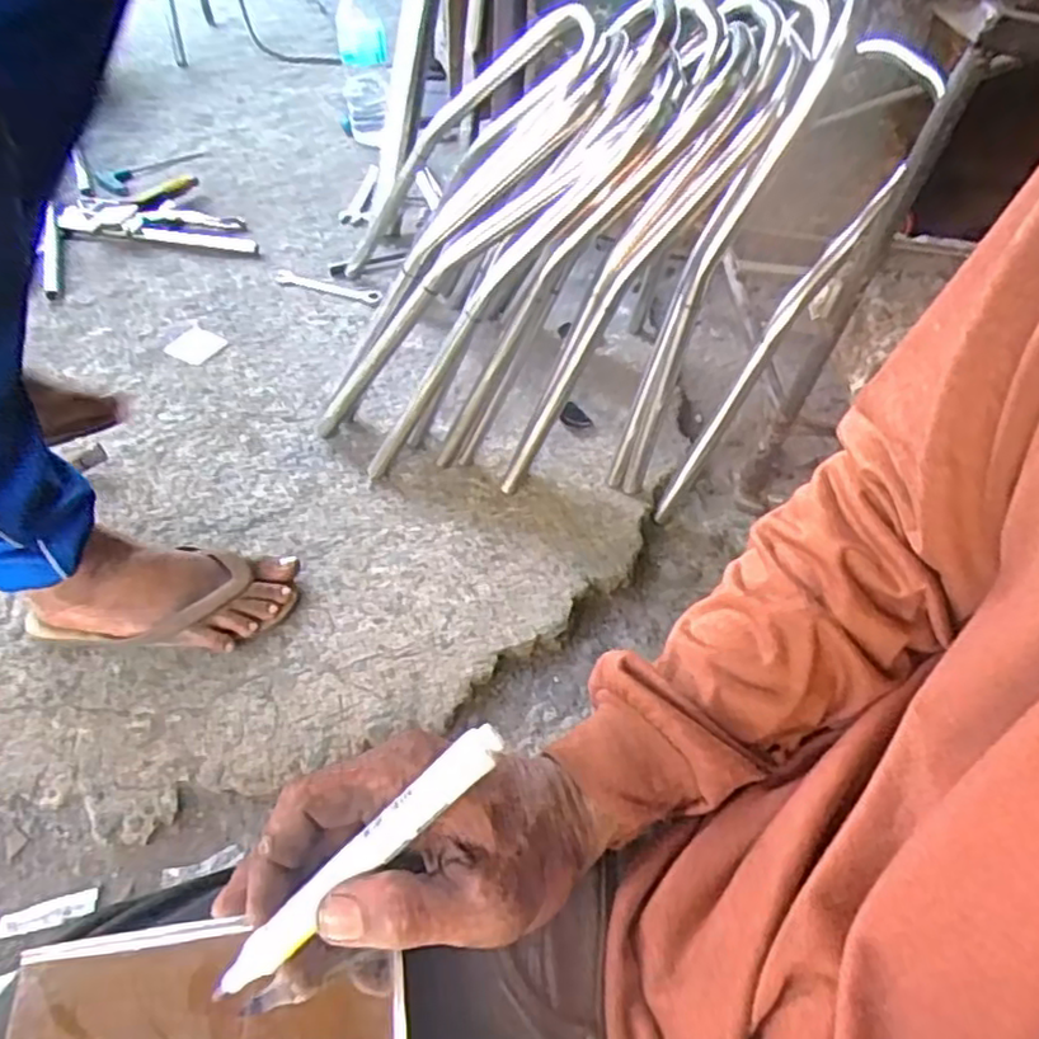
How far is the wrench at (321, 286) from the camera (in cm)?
116.4
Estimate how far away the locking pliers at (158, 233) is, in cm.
122.6
